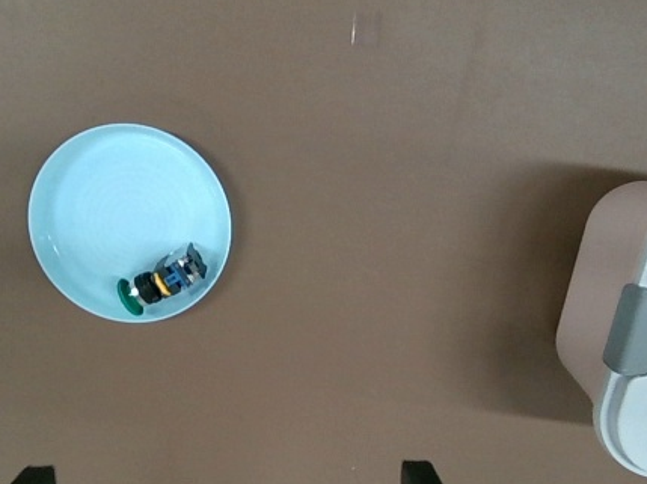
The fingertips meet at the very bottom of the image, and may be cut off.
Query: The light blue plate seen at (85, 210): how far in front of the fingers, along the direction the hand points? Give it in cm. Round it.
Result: 39
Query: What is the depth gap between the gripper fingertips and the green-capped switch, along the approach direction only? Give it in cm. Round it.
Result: 36
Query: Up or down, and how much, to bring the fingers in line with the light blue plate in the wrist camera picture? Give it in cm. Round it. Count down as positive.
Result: -7
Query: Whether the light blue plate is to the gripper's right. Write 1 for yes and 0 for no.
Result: 0
